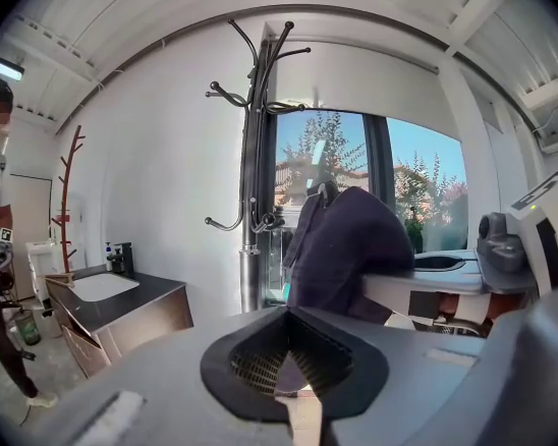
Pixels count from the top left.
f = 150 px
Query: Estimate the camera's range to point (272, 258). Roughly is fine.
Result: 1019 mm
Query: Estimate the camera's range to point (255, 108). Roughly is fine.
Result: 353 mm
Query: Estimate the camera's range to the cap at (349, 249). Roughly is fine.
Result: 117 mm
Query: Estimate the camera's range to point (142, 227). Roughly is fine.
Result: 680 mm
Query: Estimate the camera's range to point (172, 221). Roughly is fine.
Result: 656 mm
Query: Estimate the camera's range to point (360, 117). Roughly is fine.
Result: 865 mm
